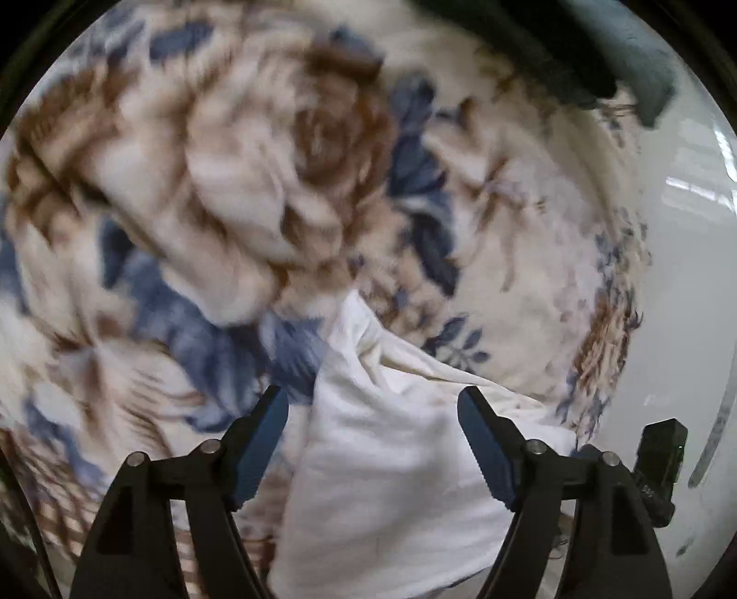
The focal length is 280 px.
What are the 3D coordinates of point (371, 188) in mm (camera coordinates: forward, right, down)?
(148, 5, -70)

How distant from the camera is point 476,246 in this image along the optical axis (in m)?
0.175

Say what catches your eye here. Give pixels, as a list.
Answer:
- pale floor (682, 300)
- blanket (231, 184)

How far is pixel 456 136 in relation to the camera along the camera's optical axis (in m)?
0.157

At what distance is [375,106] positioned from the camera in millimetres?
137

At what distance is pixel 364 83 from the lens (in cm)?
13.1

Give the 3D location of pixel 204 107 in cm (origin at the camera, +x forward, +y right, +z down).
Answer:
(10.2, -8.4, -11.0)

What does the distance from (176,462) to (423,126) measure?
0.209 m

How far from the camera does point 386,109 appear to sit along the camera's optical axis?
0.140 metres

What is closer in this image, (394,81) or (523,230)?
(394,81)

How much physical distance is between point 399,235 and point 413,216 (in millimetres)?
15

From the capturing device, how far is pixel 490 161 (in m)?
0.169

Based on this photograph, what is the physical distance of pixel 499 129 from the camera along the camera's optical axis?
0.554 feet

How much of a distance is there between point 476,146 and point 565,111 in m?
0.208

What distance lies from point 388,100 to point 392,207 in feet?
0.240

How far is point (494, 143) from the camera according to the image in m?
0.169
